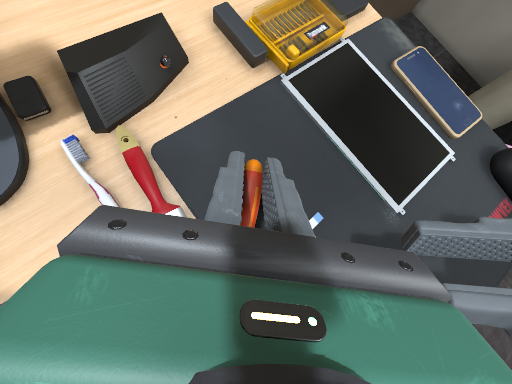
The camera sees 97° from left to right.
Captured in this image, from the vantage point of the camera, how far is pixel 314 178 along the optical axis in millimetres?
292

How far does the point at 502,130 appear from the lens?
4.643 feet

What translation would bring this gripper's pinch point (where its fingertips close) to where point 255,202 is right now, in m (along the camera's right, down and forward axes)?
(0.002, 0.027, -0.011)

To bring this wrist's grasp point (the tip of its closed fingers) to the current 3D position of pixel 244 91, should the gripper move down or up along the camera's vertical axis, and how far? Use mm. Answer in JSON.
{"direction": "up", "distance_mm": 118}

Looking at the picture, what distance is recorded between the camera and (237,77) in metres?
0.313

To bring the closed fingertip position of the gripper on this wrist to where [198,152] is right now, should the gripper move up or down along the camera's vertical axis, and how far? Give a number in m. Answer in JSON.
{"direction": "up", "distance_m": 0.029}

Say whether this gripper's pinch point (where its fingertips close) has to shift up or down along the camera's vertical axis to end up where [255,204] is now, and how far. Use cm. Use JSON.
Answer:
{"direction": "down", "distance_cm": 2.9}

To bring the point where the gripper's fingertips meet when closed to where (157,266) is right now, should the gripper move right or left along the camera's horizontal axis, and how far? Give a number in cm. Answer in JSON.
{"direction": "left", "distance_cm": 2.2}

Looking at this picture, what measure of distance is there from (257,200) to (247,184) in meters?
0.015

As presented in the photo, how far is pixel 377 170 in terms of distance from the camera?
304mm

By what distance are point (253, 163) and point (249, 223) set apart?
46mm

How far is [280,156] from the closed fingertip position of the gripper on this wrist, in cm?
11.5

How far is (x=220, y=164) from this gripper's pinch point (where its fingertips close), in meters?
0.101

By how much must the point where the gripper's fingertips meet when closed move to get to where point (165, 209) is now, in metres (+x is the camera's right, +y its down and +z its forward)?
(-0.094, 0.038, 0.057)

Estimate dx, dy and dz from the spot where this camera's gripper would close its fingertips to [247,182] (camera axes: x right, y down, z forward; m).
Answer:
(-0.004, 0.012, -0.012)

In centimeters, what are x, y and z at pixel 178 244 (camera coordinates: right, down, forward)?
(-2.2, 1.5, 6.4)

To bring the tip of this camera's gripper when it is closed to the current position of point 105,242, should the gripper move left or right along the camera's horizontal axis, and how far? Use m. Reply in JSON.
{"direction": "left", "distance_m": 0.037}

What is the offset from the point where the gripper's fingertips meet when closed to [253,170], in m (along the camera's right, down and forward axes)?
(0.000, 0.003, -0.010)

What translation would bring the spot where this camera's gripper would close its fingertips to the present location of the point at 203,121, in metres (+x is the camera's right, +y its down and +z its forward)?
(-0.064, -0.069, 0.101)
